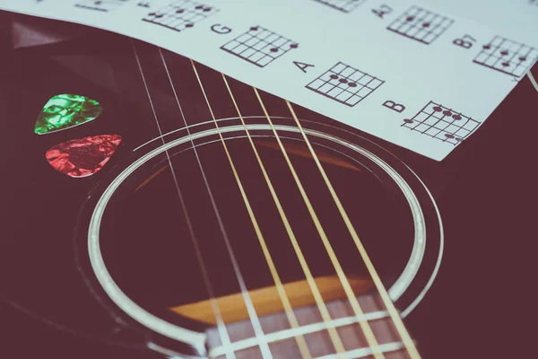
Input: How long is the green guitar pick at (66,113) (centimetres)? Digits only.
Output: 2.5
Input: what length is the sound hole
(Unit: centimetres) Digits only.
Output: 10.5
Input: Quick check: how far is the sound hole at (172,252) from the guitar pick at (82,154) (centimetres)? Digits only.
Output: 5.4
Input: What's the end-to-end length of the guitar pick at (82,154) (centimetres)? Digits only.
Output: 2.7
